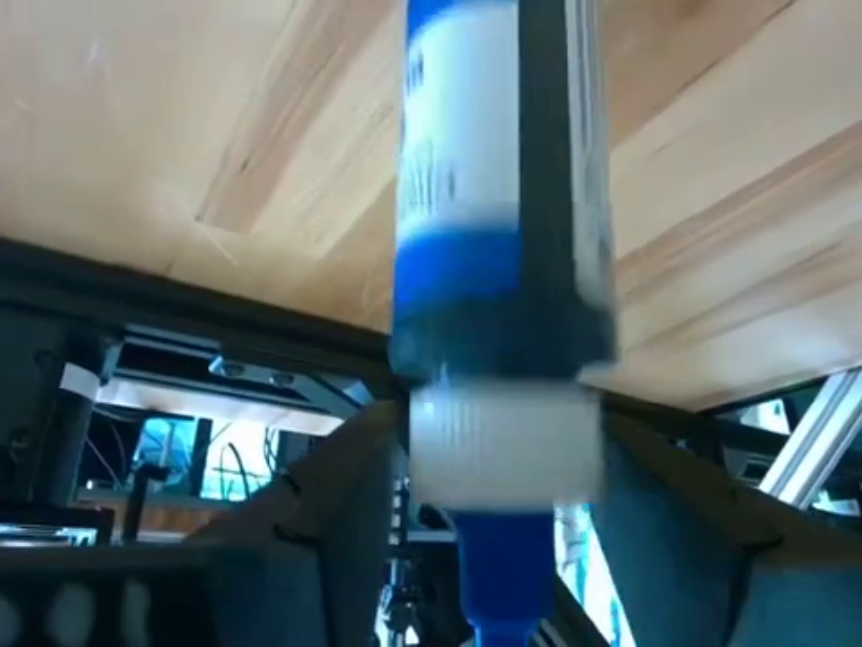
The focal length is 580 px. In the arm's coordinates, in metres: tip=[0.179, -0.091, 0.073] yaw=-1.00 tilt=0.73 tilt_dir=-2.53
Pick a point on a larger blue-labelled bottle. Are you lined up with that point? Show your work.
Larger blue-labelled bottle: pixel (512, 416)
Where the gripper would land, going straight down: (472, 123)
Error right in the image ~ 0.000 m
Error up in the image ~ 0.027 m, ignoring height (the point only appears below the landing spot because of the viewpoint)
Image right, in the arm's axes = (cos(yaw), sin(yaw)) = (cos(-1.00), sin(-1.00)) = (0.540, -0.841)
Image up, in the arm's axes = (-sin(yaw), cos(yaw)) = (0.841, 0.540)
Move = error right * image right + error up * image up = 0.000 * (0.540, -0.841) + 0.027 * (0.841, 0.540) = (0.023, 0.015) m
Goal = tip + move = (0.179, -0.091) + (0.023, 0.015) = (0.202, -0.076) m
Length of the move = sqrt(0.023**2 + 0.015**2) = 0.027 m
Lined up (within 0.02 m)? 0.027 >= 0.02, so no
